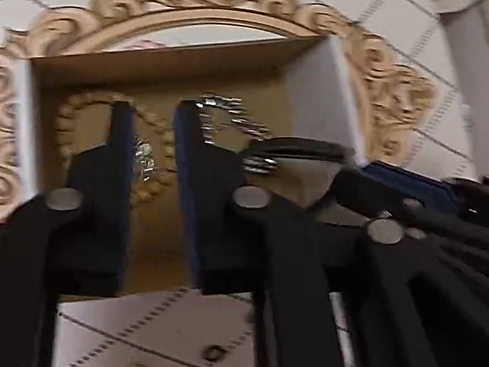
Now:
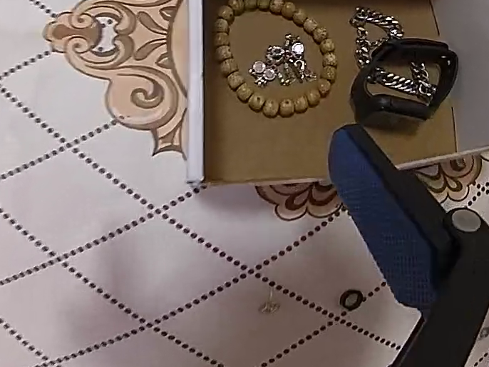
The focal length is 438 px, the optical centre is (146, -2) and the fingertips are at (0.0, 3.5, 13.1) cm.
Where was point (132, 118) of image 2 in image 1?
out of view
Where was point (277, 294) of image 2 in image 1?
[144, 355]
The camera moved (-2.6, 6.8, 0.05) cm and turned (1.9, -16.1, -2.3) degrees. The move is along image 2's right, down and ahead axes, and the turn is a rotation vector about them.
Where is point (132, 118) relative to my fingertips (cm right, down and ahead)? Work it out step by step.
In image 1: out of view, so can't triangulate
Estimated depth ≈ 24.4 cm
Right of the camera ≈ -0.8 cm
Down from the camera ≈ 6.9 cm
Offset = (right, down, depth) − fingertips = (-0.8, 6.9, 24.4) − (0.0, 3.5, 13.1) = (-0.8, 3.4, 11.3) cm
Would the fingertips close on that exact spot? no
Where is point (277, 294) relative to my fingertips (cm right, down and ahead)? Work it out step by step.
In image 1: (144, 355)
Lens distortion: too large to triangulate
Estimated depth ≈ 19.3 cm
Right of the camera ≈ 7.2 cm
Down from the camera ≈ 16.2 cm
Offset = (right, down, depth) − fingertips = (7.2, 16.2, 19.3) − (0.0, 3.5, 13.1) = (7.2, 12.7, 6.2) cm
Would the fingertips close on that exact spot? no
